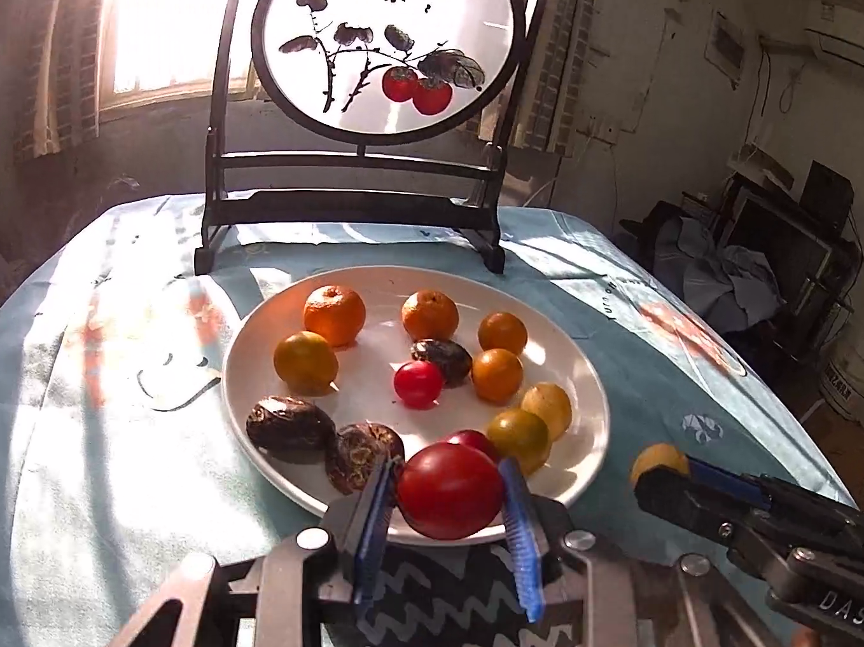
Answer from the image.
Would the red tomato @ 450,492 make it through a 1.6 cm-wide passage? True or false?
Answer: False
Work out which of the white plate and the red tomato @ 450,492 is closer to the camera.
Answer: The red tomato
